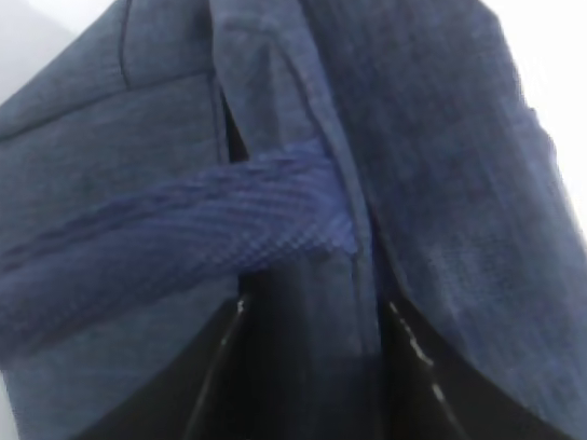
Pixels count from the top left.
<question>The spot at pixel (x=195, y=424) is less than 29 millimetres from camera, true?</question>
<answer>No.</answer>
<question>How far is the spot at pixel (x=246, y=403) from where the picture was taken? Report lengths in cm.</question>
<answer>That's 10.9 centimetres.</answer>
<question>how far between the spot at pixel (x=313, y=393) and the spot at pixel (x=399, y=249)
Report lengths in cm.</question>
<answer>They're about 3.5 centimetres apart.</answer>
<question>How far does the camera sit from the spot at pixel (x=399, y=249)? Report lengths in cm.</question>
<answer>11.7 centimetres from the camera.</answer>
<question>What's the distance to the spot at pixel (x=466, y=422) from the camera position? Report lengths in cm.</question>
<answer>I'd say 7.2 centimetres.</answer>
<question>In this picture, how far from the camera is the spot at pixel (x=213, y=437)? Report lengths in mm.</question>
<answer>Maybe 80 millimetres.</answer>
